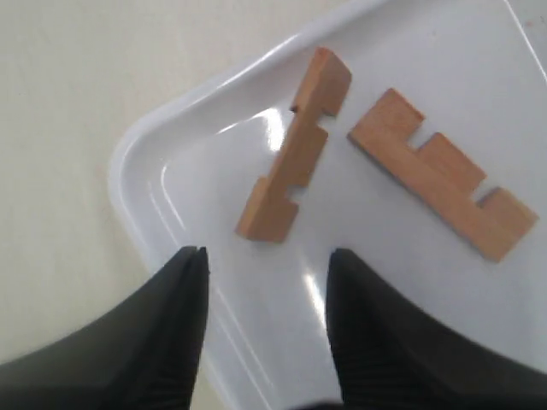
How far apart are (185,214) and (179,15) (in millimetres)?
83

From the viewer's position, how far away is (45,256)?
0.189 meters

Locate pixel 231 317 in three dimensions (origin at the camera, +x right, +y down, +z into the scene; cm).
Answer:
(-1.8, 5.7, 18.4)

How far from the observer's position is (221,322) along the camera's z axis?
0.601 feet

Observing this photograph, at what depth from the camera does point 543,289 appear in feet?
0.566

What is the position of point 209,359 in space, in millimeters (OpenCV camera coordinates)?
(-27, 76, 185)

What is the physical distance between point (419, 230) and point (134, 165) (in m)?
0.122

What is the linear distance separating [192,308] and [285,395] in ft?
0.362

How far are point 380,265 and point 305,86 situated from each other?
0.080m

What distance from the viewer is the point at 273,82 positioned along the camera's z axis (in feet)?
0.571

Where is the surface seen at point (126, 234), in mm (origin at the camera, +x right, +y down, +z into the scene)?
(-64, 21, 185)

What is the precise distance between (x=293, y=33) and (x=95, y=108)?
9.0cm

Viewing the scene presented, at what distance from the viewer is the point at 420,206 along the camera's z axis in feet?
0.570

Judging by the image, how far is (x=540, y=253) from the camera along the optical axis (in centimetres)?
17.2

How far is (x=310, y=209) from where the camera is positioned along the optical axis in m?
0.177

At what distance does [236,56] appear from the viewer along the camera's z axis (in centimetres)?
17.5

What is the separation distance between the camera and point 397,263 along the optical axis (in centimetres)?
17.6
